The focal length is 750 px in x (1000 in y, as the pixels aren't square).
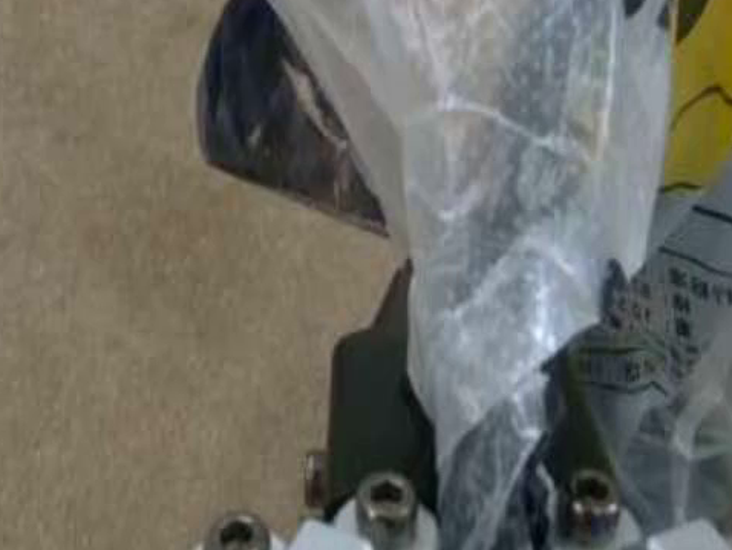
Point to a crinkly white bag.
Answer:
(510, 121)

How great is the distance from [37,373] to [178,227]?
0.348ft

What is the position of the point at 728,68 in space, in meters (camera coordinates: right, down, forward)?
(0.074, -0.032, 0.153)

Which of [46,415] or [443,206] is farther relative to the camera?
[46,415]

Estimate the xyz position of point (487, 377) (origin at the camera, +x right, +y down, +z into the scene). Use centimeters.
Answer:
(1.6, 1.0, 9.9)

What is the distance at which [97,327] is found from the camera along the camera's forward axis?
1.442 ft

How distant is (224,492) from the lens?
42.7 cm

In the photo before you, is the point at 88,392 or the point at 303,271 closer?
the point at 88,392

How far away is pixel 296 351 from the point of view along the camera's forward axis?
18.30 inches

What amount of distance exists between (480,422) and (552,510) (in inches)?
0.54

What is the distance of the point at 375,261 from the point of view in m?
0.49

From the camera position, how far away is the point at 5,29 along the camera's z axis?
19.11 inches

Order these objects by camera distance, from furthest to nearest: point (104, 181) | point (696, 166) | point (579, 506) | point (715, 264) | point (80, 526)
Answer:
point (104, 181) → point (80, 526) → point (715, 264) → point (696, 166) → point (579, 506)

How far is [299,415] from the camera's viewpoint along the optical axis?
45.1cm

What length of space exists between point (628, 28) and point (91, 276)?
1.322ft

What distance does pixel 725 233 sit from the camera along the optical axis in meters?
0.21

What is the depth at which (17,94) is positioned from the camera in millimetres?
473

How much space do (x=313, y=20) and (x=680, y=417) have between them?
212 millimetres
